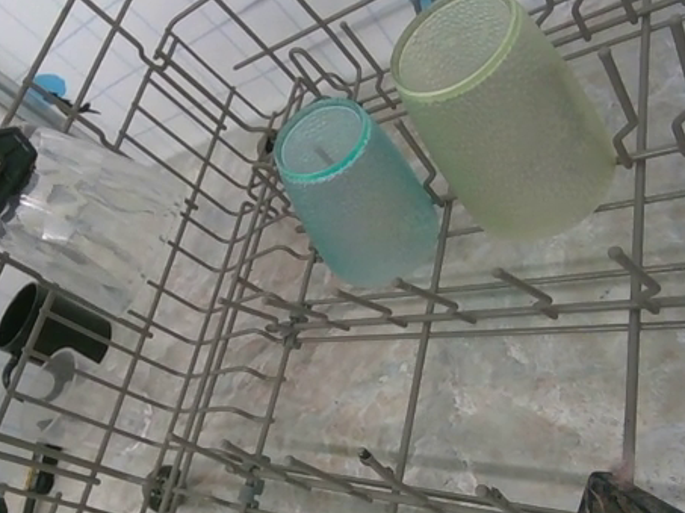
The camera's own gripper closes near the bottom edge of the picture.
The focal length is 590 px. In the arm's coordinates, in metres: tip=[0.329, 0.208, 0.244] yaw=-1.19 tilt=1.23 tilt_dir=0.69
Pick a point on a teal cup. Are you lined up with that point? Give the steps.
Teal cup: at (362, 192)
Spot straight below the gripper: below the picture
Gap right in the picture ~ -0.046 m
Gap up in the picture ~ 0.197 m
Picture right, in the arm's axes = (cos(yaw), sin(yaw)) = (cos(-1.19), sin(-1.19)) = (0.372, -0.928)
Picture up, in the arm's axes = (-sin(yaw), cos(yaw)) = (0.928, 0.372)
Move = gap right * picture right + gap up * picture up = -0.046 * (0.372, -0.928) + 0.197 * (0.928, 0.372) = (0.166, 0.116) m
New position = tip + move = (0.329, 0.208) + (0.166, 0.116) = (0.495, 0.324) m
Length of the move = sqrt(0.166**2 + 0.116**2) = 0.203 m
Lined up (within 0.02 m)? 0.203 >= 0.02, so no
